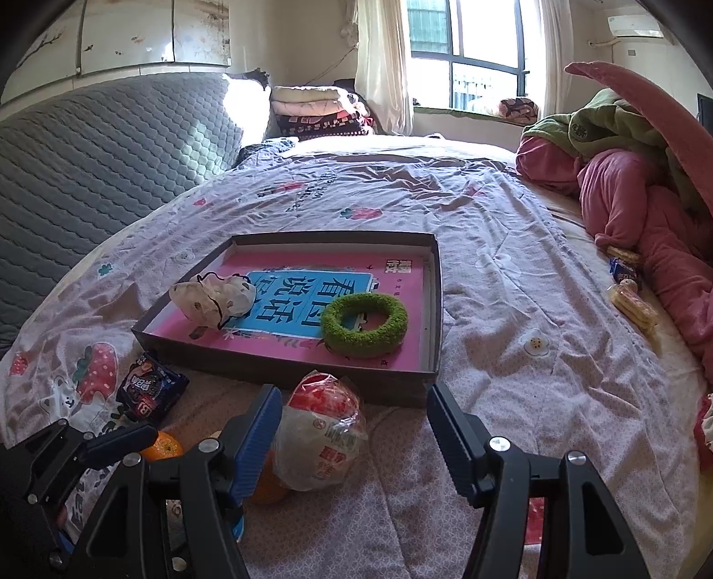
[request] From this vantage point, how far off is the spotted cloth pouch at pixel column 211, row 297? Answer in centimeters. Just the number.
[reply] 22.8
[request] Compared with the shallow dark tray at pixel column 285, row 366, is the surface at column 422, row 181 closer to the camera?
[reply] No
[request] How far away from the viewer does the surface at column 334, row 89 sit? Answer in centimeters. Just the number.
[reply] 157.3
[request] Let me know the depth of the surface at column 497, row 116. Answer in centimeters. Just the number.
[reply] 218.4
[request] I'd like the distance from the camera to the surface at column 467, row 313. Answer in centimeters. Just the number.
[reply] 26.3
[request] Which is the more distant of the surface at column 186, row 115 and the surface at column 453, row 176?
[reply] surface at column 186, row 115
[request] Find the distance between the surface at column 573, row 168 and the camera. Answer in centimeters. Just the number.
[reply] 59.7
